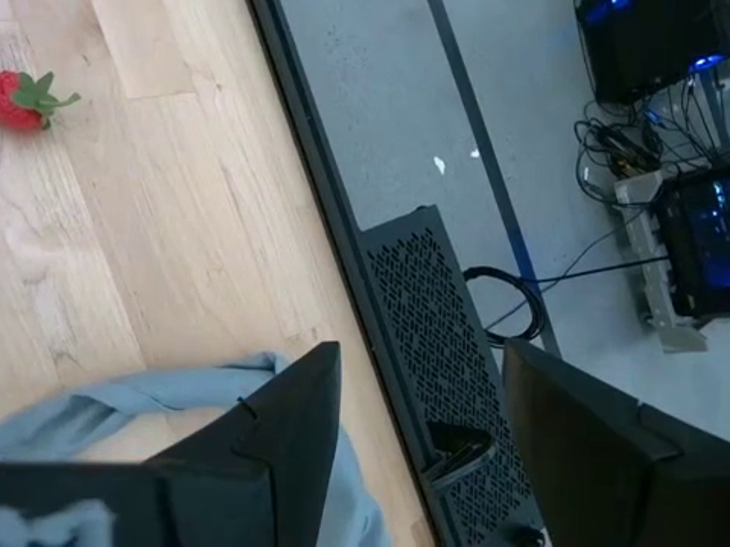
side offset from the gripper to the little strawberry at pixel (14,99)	0.215 m to the left
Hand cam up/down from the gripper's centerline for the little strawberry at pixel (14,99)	Up
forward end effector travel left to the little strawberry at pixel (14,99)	0.201 m
